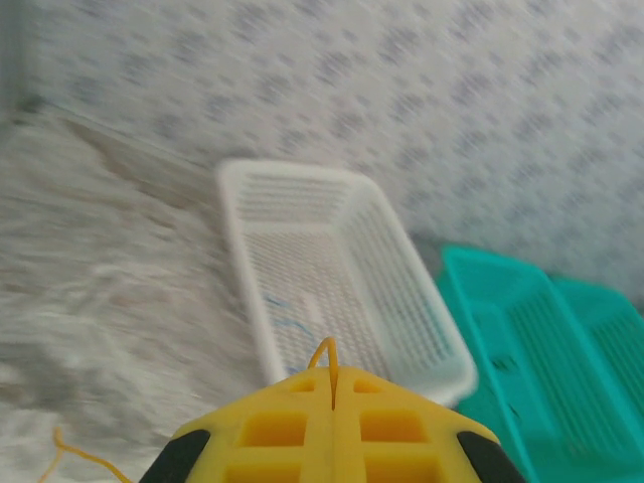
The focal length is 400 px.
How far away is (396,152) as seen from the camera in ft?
1.98

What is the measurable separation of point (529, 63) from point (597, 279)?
0.52 m

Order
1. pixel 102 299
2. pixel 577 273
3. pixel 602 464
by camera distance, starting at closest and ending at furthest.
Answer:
pixel 102 299, pixel 602 464, pixel 577 273

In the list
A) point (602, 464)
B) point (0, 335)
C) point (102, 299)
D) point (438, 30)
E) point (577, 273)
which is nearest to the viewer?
point (0, 335)

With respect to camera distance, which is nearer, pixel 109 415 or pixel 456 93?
pixel 109 415

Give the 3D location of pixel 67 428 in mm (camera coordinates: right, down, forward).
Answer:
(-231, 166, 348)

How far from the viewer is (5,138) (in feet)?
1.61

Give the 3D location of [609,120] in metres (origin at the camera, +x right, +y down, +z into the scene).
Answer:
(0.396, -0.171, 0.548)

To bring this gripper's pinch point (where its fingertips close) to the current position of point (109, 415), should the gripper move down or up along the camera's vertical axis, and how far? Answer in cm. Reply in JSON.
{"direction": "down", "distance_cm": 12.8}

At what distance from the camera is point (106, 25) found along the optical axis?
487 millimetres

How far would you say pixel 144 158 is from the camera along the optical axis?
1.883 ft

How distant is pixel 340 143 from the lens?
1.956 ft

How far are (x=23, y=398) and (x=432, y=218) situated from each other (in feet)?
1.98

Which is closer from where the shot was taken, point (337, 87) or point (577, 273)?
point (337, 87)

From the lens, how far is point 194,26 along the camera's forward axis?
48.3 cm

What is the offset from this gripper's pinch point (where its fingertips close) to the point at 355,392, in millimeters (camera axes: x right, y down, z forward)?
(4, -6, -16)

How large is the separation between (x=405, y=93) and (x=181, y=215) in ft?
1.14

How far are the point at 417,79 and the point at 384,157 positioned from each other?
12.7 centimetres

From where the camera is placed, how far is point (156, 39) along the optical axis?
0.50m

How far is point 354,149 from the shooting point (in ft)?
1.98

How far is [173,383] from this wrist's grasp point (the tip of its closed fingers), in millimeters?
376

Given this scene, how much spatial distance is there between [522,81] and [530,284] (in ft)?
1.22

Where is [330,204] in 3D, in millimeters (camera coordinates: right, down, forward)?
(6, -59, 629)

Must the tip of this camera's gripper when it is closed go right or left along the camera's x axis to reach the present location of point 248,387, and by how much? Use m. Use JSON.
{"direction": "left", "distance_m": 0.091}

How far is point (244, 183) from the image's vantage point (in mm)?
524

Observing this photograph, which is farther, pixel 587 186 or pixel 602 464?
pixel 587 186

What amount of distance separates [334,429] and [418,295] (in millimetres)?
500
